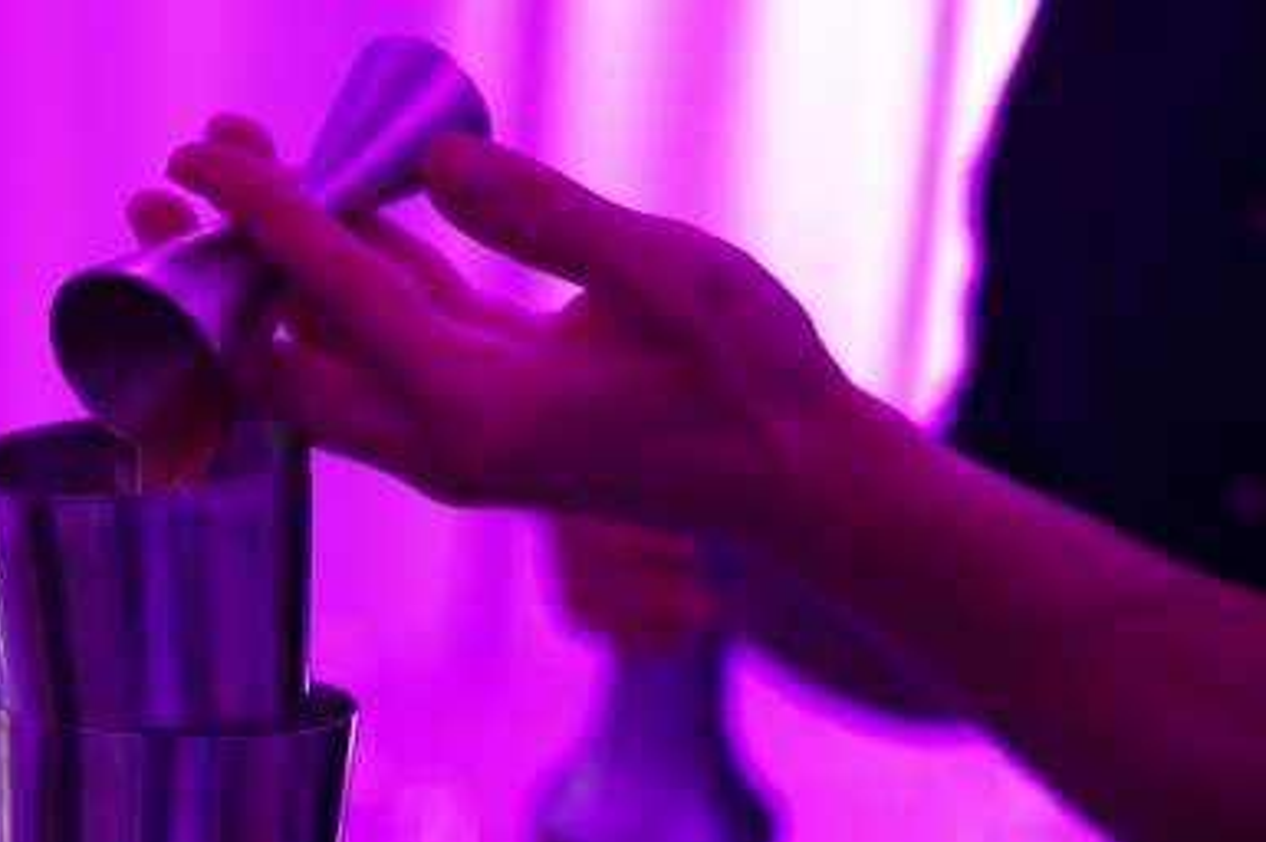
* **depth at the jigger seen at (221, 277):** 0.652 metres
